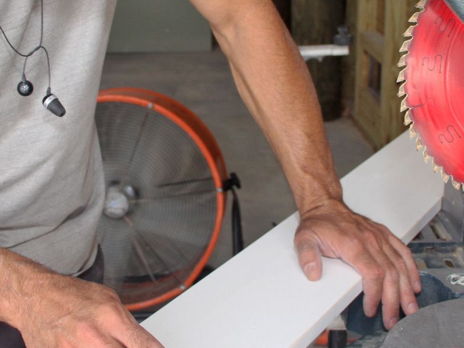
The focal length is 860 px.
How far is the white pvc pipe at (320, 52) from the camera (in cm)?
240.6
